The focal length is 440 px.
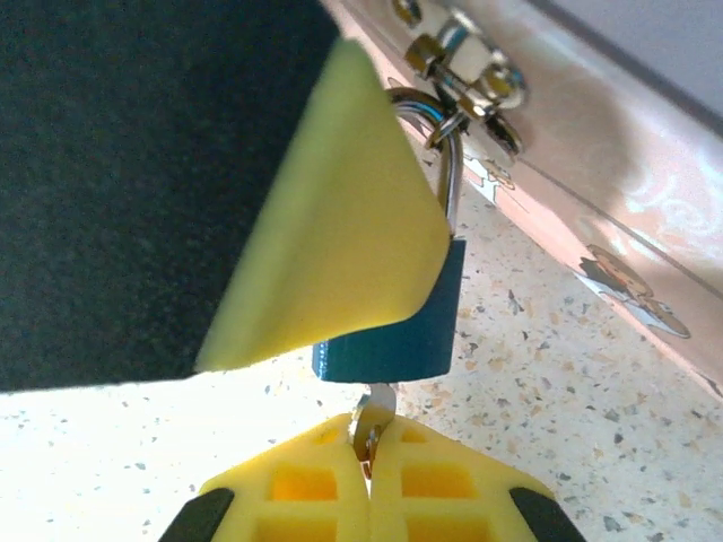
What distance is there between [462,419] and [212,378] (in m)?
0.079

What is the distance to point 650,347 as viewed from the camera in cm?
11.1

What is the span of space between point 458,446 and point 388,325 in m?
0.025

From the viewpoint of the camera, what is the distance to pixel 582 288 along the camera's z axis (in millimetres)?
117

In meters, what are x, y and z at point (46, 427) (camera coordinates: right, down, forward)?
(-0.113, 0.054, 0.157)

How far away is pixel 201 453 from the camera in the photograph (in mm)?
140

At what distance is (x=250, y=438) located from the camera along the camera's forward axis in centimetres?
13.6

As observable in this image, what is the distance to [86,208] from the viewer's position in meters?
0.032

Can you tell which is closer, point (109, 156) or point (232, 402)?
point (109, 156)

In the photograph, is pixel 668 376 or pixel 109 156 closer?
pixel 109 156

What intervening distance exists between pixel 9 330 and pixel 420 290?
0.167 feet

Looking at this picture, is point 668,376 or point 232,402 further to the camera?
point 232,402

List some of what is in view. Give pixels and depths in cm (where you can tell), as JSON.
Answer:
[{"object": "key", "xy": [377, 403], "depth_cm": 8.6}, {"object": "padlock", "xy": [395, 339], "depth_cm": 7.4}, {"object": "clasp", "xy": [463, 62]}, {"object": "pink box", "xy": [588, 192]}]

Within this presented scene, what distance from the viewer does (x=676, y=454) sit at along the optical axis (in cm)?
10.7

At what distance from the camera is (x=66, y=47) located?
0.029 m

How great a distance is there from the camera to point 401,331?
2.90 inches

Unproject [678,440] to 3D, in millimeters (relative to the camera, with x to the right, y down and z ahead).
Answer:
(77, 41, 108)

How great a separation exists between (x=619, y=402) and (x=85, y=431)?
0.169 m
